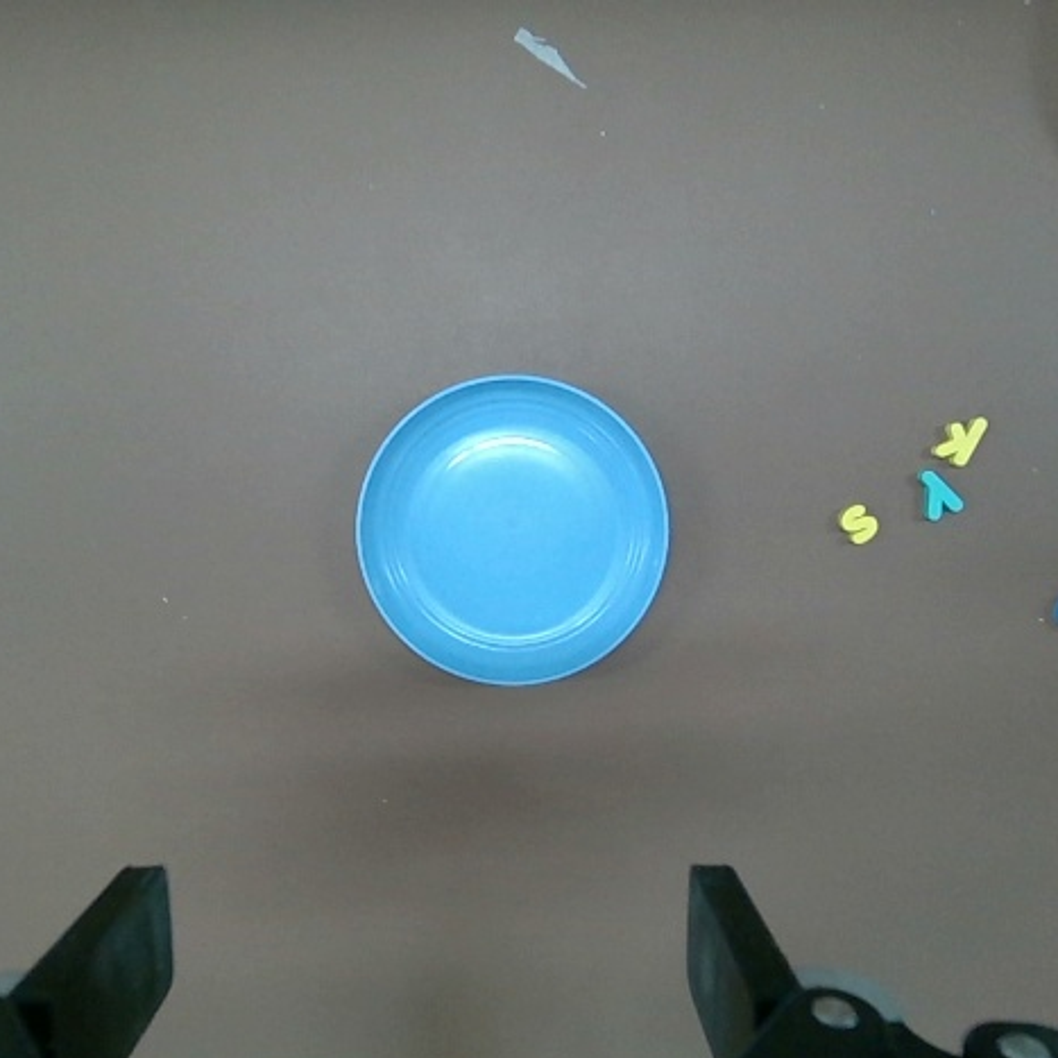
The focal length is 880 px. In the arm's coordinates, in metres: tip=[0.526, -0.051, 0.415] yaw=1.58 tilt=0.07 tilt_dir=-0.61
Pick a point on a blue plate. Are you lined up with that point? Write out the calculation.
Blue plate: at (510, 529)
Where the gripper would land: (496, 558)
Gap right in the image ≈ 0.009 m
Gap up in the image ≈ 0.019 m
Image right, in the arm's axes = (cos(yaw), sin(yaw)) = (cos(1.58), sin(1.58)) = (-0.009, 1.000)
Image up, in the arm's axes = (-sin(yaw), cos(yaw)) = (-1.000, -0.009)
Move = gap right × image right + gap up × image up = 0.009 × (-0.009, 1.000) + 0.019 × (-1.000, -0.009) = (-0.019, 0.009) m
Goal = tip + move = (0.526, -0.051) + (-0.019, 0.009) = (0.507, -0.042) m
Length of the move = √((-0.019)² + 0.009²) = 0.021 m
Lined up (within 0.02 m)? 0.021 ≥ 0.02, so no
